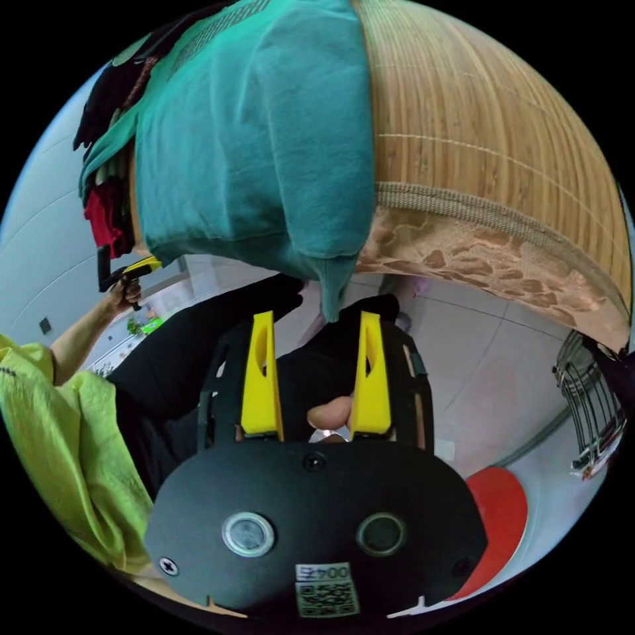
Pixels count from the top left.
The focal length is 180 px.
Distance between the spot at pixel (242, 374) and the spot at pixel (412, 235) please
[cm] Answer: 13.6 centimeters.
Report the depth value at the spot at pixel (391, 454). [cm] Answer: 4.5 centimeters.
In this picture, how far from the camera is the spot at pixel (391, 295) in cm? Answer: 61.9 centimeters.
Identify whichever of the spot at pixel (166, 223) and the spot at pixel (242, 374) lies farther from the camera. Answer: The spot at pixel (166, 223).
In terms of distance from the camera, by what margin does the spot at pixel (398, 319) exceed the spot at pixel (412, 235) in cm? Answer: 55.3 centimeters.
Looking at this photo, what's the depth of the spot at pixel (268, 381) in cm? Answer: 7.3 centimeters.
